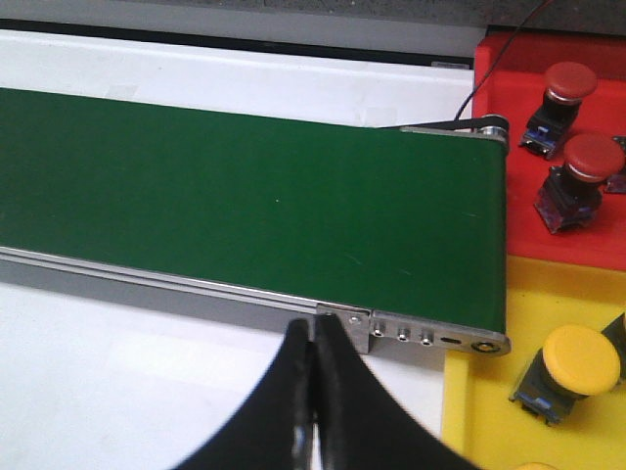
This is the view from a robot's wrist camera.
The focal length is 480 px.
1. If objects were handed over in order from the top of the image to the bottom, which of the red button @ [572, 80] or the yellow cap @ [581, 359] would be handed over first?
the red button
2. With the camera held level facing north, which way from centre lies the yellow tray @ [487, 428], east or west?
east
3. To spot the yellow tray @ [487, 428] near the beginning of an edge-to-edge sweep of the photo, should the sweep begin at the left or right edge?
right
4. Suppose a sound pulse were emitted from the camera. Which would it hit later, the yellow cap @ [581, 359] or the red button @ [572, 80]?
the red button
